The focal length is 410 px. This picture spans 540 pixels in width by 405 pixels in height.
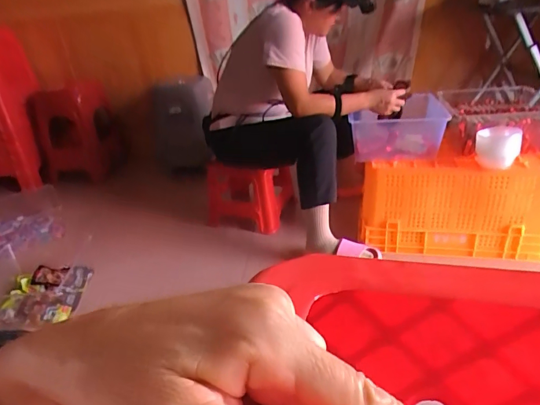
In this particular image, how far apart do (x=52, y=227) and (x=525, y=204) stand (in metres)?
1.714

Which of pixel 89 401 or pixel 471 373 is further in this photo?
pixel 471 373

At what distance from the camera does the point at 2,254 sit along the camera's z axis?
5.063ft

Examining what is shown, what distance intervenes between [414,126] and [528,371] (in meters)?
1.109

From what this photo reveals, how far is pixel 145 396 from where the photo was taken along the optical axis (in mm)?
123

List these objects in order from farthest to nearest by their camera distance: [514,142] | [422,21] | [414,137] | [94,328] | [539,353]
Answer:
1. [422,21]
2. [414,137]
3. [514,142]
4. [539,353]
5. [94,328]

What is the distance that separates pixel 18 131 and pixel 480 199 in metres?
2.042

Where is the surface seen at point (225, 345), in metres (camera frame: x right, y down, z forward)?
(-0.014, 0.045, 0.130)

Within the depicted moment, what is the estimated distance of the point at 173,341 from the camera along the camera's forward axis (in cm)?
13.5

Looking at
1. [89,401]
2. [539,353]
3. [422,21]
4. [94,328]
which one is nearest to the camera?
[89,401]

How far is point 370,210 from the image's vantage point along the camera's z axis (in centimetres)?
144.0

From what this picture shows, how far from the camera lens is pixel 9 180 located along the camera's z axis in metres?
2.054

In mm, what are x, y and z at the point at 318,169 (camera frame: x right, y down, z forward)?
(145, -97, 1232)

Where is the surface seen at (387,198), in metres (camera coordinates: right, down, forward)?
(0.382, -0.012, 1.352)

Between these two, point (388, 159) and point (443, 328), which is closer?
point (443, 328)

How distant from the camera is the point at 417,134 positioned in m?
1.285

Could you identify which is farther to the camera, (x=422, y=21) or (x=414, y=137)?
(x=422, y=21)

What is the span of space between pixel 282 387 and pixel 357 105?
3.994ft

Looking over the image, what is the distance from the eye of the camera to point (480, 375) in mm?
279

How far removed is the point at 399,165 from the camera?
4.342 ft

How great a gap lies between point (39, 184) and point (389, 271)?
214.0 centimetres

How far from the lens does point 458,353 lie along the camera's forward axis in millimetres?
289

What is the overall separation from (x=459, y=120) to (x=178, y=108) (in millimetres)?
1316
